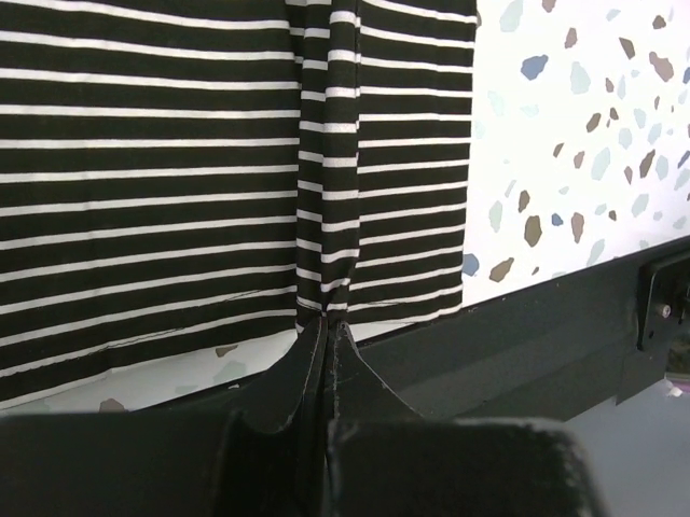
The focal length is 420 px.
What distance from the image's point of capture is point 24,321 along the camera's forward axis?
0.137 meters

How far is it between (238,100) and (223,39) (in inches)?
0.80

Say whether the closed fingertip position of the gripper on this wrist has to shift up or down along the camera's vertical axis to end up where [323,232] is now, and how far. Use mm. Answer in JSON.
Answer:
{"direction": "up", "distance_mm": 36}

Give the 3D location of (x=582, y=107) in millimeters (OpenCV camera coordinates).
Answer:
(132, -89, 239)

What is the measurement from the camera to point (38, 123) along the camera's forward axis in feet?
0.416

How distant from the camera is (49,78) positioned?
0.412 feet

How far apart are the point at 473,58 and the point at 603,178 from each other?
12.9 cm

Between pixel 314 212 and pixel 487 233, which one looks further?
pixel 487 233

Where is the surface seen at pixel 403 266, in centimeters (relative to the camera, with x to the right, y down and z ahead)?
(2.5, 0.2, 20.1)

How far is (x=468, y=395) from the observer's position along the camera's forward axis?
0.246m

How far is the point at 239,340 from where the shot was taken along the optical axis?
0.173 metres

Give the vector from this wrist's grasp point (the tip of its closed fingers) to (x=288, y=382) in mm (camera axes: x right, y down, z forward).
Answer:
(-6, 2, -57)

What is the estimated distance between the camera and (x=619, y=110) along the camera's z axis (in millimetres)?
254

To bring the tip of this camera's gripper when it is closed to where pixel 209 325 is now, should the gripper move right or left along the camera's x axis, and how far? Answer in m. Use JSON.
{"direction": "left", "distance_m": 0.048}

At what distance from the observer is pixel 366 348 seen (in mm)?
205

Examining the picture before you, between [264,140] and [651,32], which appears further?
[651,32]

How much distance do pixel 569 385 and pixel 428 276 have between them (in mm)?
161

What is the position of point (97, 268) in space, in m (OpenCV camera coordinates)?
(-0.087, 0.002, 0.143)

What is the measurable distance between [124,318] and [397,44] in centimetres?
15.1

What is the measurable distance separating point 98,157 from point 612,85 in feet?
0.889

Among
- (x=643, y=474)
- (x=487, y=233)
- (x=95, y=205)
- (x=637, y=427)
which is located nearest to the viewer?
(x=95, y=205)

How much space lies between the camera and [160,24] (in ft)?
0.443

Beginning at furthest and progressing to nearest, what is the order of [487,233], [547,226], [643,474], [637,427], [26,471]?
[643,474] → [637,427] → [547,226] → [487,233] → [26,471]

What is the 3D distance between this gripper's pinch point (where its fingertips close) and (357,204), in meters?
0.051

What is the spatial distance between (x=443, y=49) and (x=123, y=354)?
0.182m

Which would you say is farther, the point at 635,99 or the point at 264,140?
the point at 635,99

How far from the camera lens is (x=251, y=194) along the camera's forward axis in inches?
6.32
